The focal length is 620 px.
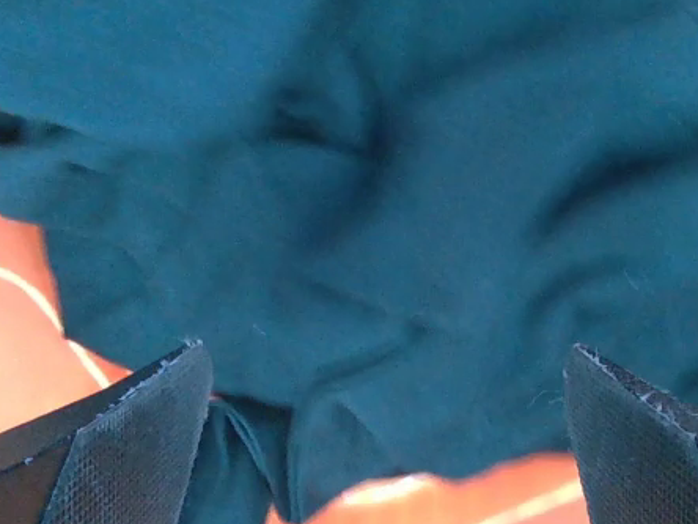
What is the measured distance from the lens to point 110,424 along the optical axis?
3.94 inches

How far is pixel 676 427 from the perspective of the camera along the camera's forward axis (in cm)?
9.1

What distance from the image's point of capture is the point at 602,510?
11.8 centimetres

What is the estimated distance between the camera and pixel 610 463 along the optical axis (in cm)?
11.4

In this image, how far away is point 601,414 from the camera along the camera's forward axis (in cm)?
12.0

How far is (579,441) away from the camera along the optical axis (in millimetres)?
134

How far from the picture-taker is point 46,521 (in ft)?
0.266

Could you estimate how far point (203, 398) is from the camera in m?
0.148
